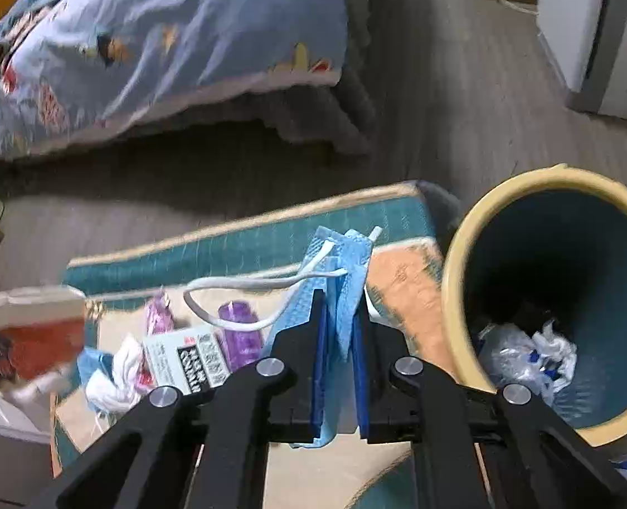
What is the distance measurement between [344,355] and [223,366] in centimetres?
22.2

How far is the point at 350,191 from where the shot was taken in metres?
0.654

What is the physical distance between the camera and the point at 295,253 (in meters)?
0.345

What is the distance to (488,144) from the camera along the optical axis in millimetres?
618

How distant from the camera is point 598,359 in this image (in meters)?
0.303

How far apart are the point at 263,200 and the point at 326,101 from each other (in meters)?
0.261

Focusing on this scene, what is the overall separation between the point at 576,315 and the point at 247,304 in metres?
0.426

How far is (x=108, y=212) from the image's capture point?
2.749ft

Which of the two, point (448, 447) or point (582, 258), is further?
point (582, 258)

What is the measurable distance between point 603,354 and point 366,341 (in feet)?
1.341

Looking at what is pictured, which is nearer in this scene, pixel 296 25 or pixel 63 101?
pixel 296 25

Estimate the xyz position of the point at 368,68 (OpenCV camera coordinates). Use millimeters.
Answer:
(143, -501, 819)

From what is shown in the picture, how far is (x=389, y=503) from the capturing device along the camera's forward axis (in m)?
0.220

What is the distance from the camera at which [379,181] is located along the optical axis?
0.647 metres

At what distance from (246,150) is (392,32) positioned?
609 millimetres

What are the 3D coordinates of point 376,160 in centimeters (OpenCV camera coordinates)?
(12.8, -19.0, 67.1)

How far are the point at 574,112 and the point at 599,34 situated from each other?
0.226m

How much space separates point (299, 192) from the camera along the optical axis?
0.684 meters

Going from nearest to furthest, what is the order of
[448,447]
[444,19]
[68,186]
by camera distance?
[448,447]
[444,19]
[68,186]

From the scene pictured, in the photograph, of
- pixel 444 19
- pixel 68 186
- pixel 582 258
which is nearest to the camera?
pixel 582 258

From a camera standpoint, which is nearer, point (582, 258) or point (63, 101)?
point (582, 258)

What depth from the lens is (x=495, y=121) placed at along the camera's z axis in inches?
25.14

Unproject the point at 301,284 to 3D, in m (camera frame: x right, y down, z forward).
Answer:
(-0.004, 0.011, 0.126)
